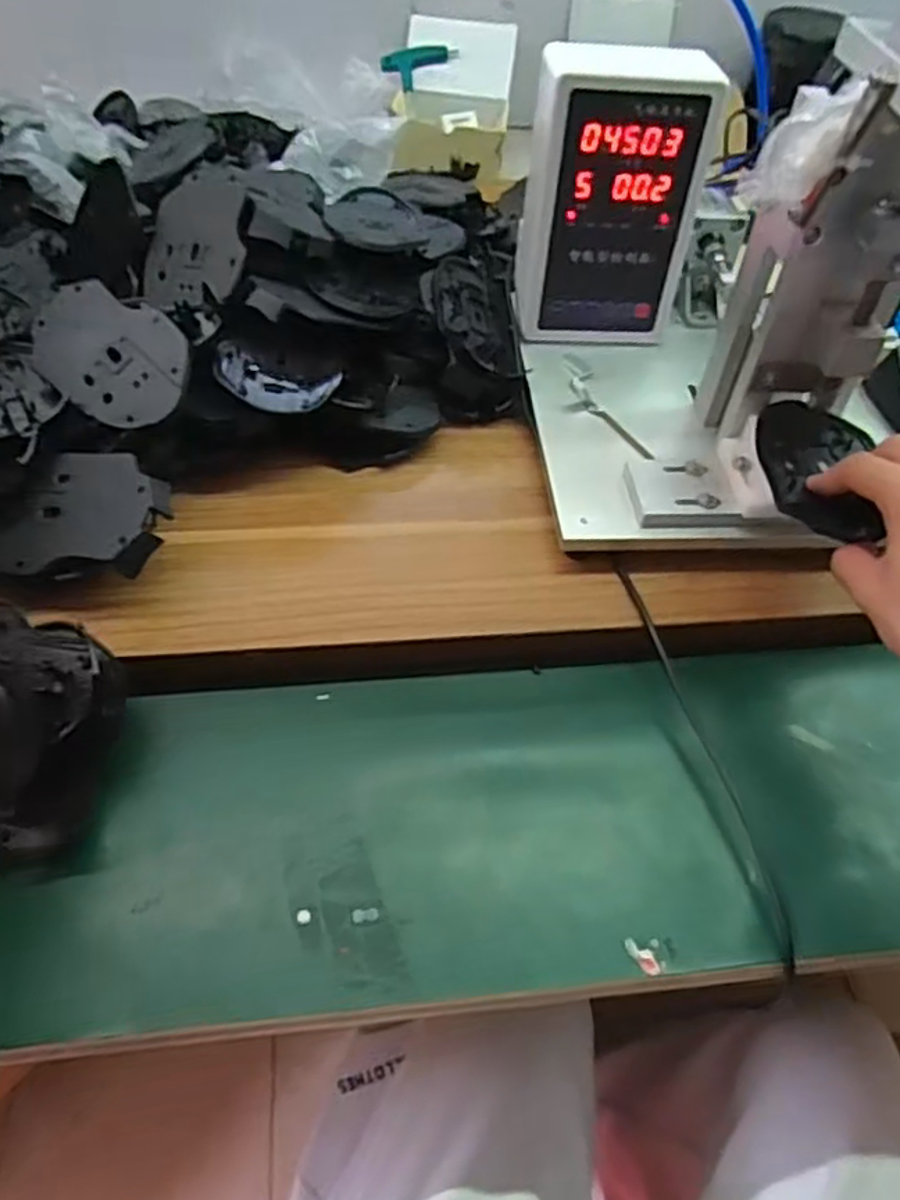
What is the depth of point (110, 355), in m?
0.488
